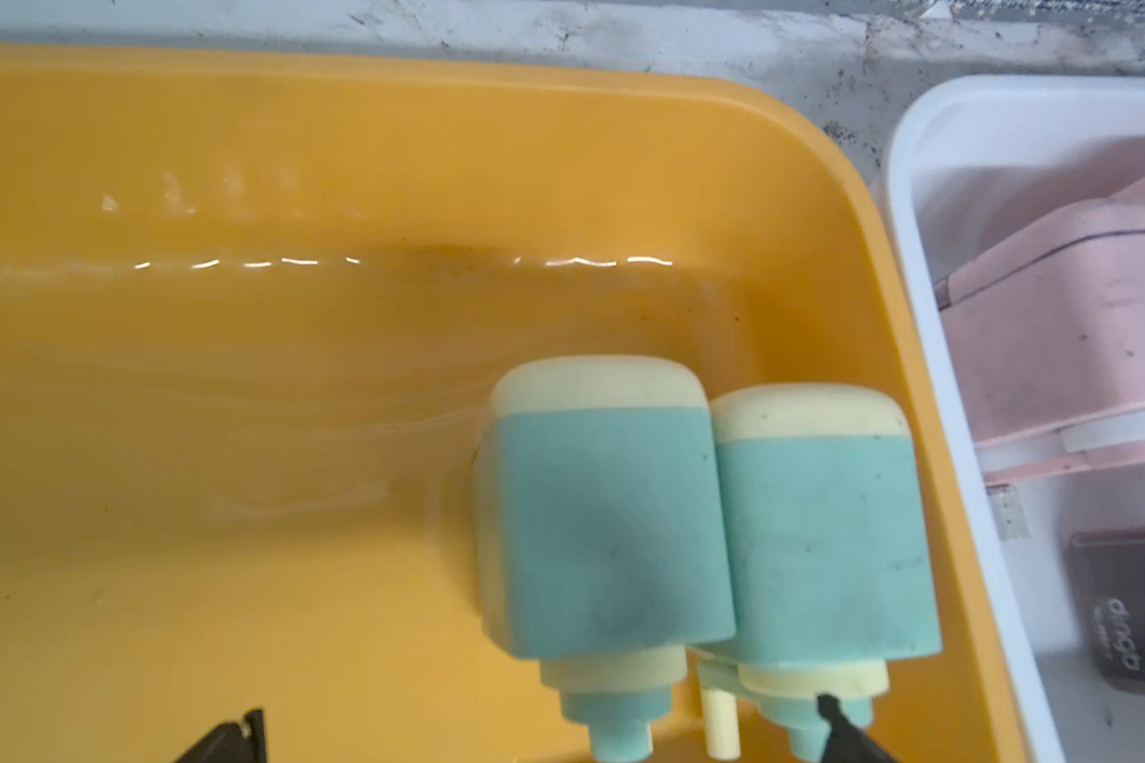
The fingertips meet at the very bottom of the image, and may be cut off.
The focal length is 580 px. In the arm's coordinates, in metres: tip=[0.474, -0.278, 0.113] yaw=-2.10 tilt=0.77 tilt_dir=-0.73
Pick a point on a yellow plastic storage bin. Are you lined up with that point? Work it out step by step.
Yellow plastic storage bin: pixel (104, 322)
Where the gripper would land if it went straight down: (469, 676)
Error right in the image: about -0.124 m
Error up in the image: about 0.103 m
Image right, in the arm's axes = (cos(yaw), sin(yaw)) = (cos(-2.10), sin(-2.10)) = (-0.505, -0.863)
Image up, in the arm's axes = (-sin(yaw), cos(yaw)) = (0.863, -0.505)
Move = error right * image right + error up * image up = -0.124 * (-0.505, -0.863) + 0.103 * (0.863, -0.505) = (0.152, 0.055) m
Goal = tip + move = (0.474, -0.278) + (0.152, 0.055) = (0.626, -0.223) m
Length of the move = sqrt(0.152^2 + 0.055^2) = 0.162 m
Lined up (within 0.02 m)? 0.162 >= 0.02, so no
